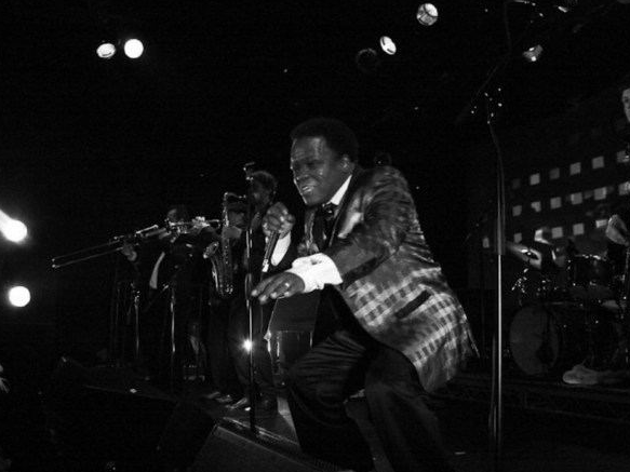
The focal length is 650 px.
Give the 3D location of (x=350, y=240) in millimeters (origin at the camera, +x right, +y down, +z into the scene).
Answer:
(142, 17, 2581)

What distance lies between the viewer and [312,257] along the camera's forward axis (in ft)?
8.30

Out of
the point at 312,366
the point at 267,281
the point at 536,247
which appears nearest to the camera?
the point at 267,281

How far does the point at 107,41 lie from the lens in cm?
904

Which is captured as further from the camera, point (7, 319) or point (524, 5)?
point (7, 319)

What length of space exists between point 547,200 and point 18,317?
30.3ft

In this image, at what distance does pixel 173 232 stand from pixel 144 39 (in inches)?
130

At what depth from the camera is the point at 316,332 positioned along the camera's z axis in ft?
11.0

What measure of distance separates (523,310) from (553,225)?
2622 mm

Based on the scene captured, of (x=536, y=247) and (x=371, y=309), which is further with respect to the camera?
(x=536, y=247)

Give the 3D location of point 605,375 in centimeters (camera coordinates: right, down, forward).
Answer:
(262, 126, 594)

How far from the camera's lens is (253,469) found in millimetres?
2416

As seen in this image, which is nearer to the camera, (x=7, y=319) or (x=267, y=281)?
(x=267, y=281)

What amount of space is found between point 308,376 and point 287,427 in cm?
233

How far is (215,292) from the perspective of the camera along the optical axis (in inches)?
252

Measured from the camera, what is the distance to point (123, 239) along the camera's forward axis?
28.1 feet

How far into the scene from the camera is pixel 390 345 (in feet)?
8.58

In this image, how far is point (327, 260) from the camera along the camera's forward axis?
2.51 m

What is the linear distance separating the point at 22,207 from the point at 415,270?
10.4 meters

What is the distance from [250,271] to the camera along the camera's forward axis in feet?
13.1

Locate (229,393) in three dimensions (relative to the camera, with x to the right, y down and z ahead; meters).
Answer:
(-0.85, 1.57, 6.40)

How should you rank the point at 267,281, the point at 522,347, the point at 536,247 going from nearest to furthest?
the point at 267,281 → the point at 522,347 → the point at 536,247

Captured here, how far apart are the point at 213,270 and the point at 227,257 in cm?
26
